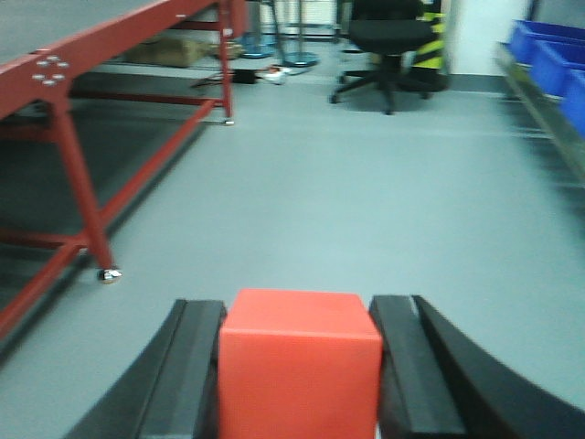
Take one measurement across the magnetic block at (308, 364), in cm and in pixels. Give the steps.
Actual size ≈ 3.4 cm
Edges: (218, 364), (379, 364)
Apparent size = 379 - 218 = 161 px
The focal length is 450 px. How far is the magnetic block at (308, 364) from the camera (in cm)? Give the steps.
Distance = focal length * actual size / apparent size = 450 * 3.4 / 161 = 9.5 cm
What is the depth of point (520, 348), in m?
1.308
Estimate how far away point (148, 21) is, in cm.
165.3
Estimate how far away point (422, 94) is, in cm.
293.7
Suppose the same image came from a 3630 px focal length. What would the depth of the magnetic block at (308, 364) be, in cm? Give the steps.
Distance = focal length * actual size / apparent size = 3630 * 3.4 / 161 = 76.7 cm
